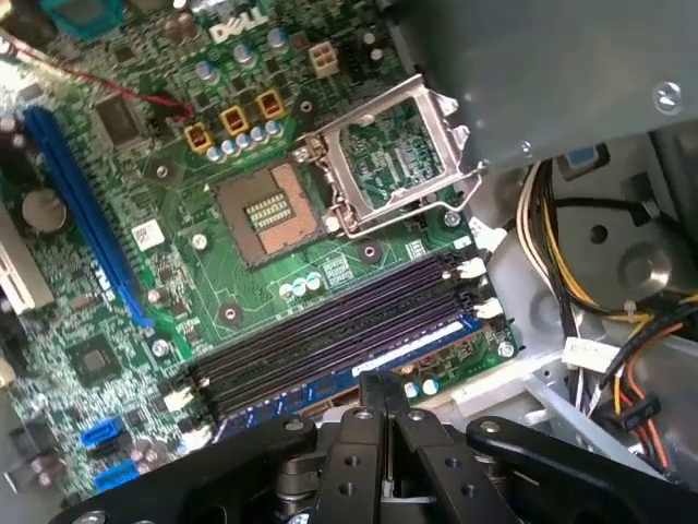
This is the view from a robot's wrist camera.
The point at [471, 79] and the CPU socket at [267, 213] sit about 10.6 cm from each other.
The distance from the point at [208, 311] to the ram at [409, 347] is 9.8 cm.
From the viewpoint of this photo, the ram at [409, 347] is 19.2 cm away.
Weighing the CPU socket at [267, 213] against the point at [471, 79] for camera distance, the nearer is the point at [471, 79].
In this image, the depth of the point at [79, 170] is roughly 19.7 cm.
